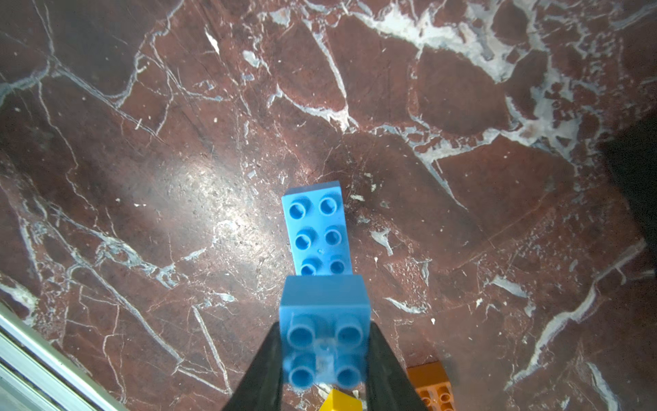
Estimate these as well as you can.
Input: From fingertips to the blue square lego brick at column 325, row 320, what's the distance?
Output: My estimate: 2.0 cm.
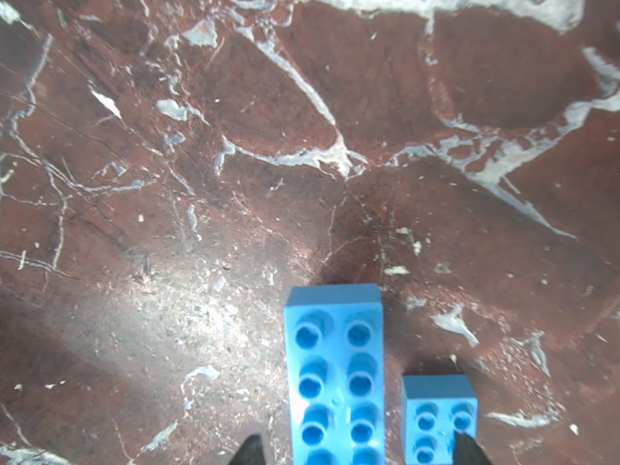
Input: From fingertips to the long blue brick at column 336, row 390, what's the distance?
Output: My estimate: 3.2 cm.
